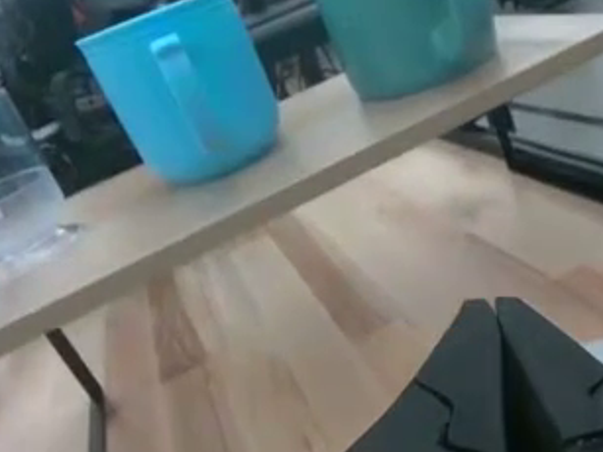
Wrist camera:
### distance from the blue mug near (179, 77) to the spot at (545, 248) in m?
0.270

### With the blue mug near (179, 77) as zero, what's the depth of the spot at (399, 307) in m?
0.128

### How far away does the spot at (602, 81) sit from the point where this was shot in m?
2.943

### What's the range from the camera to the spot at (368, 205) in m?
0.636

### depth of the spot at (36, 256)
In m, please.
0.374

